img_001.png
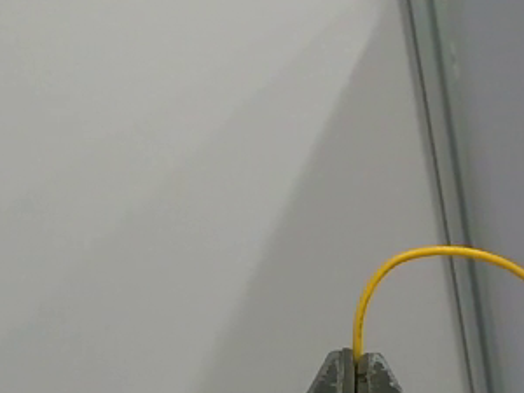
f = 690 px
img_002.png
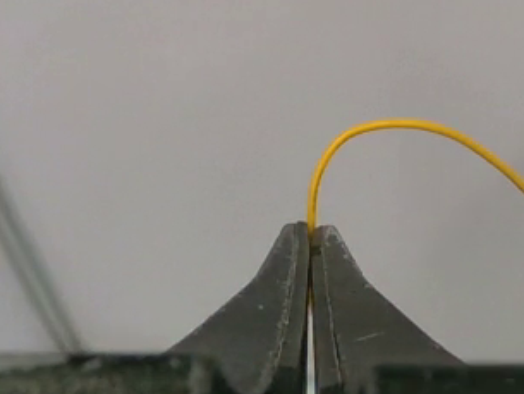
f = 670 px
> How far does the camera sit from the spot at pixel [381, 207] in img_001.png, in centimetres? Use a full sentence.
Along the camera's viewing axis, the spot at pixel [381, 207] in img_001.png is 65.6 cm out.
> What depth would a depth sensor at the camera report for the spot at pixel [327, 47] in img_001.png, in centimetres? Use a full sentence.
Seen from the camera, the spot at pixel [327, 47] in img_001.png lies at a depth of 66.2 cm.
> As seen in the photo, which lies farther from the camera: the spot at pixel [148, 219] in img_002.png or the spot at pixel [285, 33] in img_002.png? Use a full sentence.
Comparing the spot at pixel [285, 33] in img_002.png and the spot at pixel [148, 219] in img_002.png, the more distant object is the spot at pixel [148, 219] in img_002.png.
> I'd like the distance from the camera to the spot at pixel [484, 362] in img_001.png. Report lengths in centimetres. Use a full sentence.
The spot at pixel [484, 362] in img_001.png lies at roughly 63.8 cm from the camera.
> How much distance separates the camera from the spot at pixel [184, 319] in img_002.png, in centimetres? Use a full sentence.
Measured from the camera, the spot at pixel [184, 319] in img_002.png is 101.4 cm away.
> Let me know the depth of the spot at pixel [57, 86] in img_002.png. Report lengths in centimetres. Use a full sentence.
Relative to the camera, the spot at pixel [57, 86] in img_002.png sits at a depth of 84.3 cm.
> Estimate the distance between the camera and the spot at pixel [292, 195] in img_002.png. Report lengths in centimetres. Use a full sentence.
Measured from the camera, the spot at pixel [292, 195] in img_002.png is 79.4 cm away.
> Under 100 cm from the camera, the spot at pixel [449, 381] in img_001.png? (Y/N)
Y
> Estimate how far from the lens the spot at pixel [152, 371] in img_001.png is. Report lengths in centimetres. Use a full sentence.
The distance from the camera to the spot at pixel [152, 371] in img_001.png comes out to 60.5 cm.
